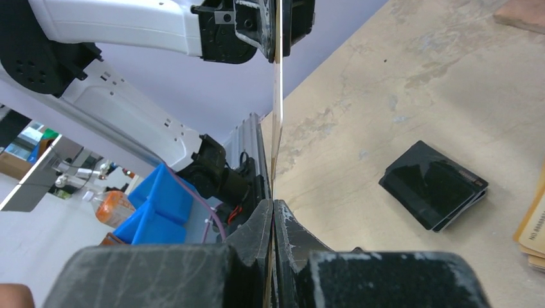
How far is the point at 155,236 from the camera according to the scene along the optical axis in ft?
1.97

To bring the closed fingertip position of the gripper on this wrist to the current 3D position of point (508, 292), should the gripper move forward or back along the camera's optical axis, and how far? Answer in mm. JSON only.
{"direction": "forward", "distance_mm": 65}

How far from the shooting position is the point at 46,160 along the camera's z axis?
42.58 inches

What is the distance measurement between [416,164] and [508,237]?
10.4 cm

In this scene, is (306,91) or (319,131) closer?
(319,131)

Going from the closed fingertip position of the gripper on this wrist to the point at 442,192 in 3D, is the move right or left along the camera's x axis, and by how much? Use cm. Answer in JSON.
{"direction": "right", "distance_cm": 16.0}

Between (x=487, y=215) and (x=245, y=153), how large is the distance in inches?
17.92

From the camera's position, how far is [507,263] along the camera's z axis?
22.3cm

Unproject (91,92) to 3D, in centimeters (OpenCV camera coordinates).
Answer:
(-25.3, -8.9, 37.6)

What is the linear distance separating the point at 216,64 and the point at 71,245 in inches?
100.09

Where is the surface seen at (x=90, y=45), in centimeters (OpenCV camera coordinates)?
(-25.4, -15.3, 37.4)

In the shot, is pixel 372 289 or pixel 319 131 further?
pixel 319 131

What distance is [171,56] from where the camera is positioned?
670 mm

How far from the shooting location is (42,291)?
2.06m

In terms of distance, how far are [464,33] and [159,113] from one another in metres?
0.47

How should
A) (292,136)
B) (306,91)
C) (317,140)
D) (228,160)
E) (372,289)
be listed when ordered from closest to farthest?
(372,289), (317,140), (292,136), (306,91), (228,160)

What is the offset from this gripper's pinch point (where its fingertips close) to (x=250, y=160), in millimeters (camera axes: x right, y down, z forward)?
(-58, -21, 475)

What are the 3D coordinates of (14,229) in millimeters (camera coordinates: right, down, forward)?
(-2136, 582, 2239)

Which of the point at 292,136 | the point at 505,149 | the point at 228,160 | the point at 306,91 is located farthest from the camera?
the point at 228,160

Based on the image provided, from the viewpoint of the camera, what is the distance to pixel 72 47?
35.1 centimetres

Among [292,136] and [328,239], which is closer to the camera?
[328,239]

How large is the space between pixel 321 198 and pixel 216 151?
0.21 m

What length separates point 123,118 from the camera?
40.9 cm

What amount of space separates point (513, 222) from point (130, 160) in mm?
992

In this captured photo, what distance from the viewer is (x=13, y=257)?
6.932 ft

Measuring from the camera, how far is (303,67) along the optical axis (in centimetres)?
71.5

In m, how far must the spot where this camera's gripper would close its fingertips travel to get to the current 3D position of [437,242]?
0.21
